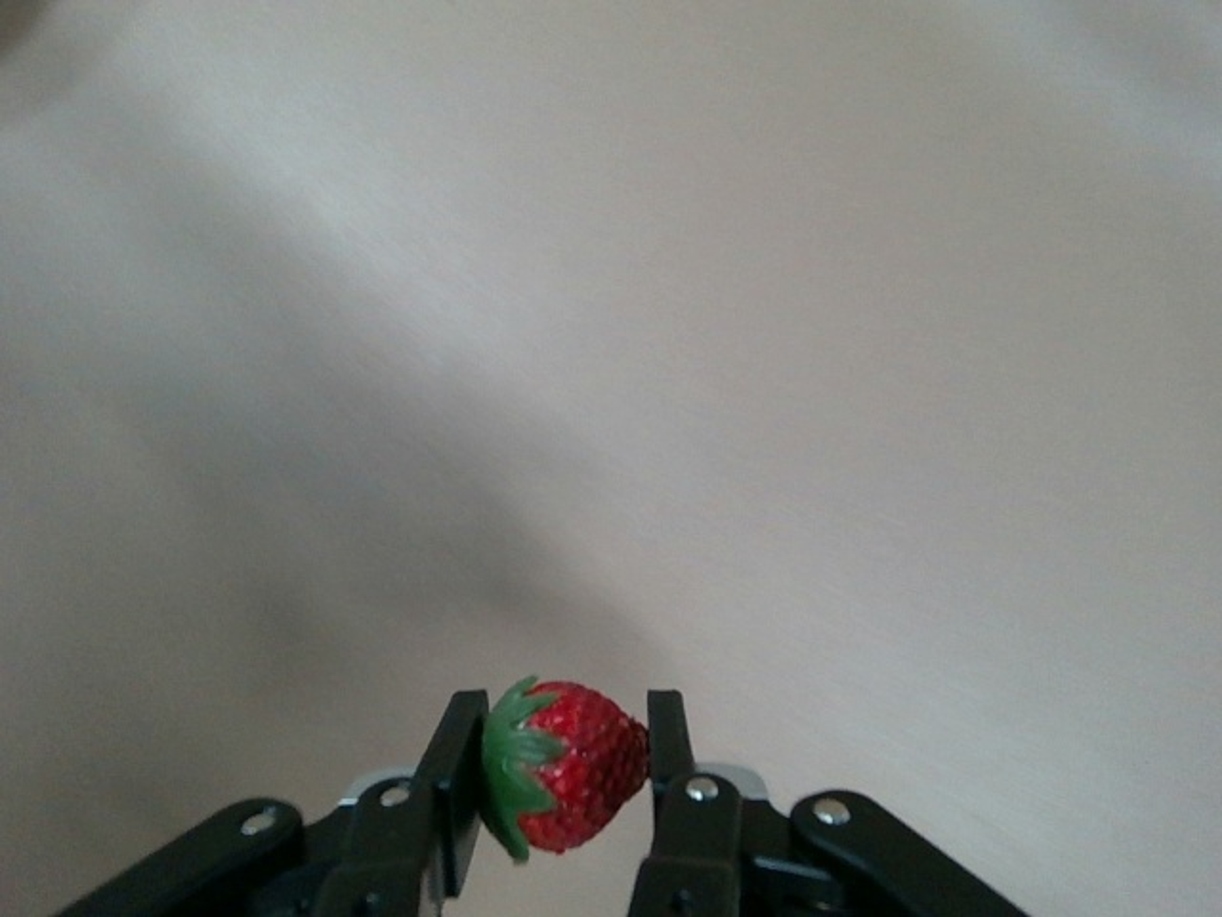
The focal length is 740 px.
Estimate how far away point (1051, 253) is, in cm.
25.4
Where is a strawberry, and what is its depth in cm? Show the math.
Pixel: (566, 755)
Opposite edges: (491, 829), (610, 700)
Apparent size = √((610 - 491)² + (829 - 700)²) = 176 px
True size ≈ 3.1 cm
Depth = focal length · true size / apparent size = 740 · 3.1 / 176 = 13.0 cm
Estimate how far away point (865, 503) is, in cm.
24.3
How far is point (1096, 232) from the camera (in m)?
0.254
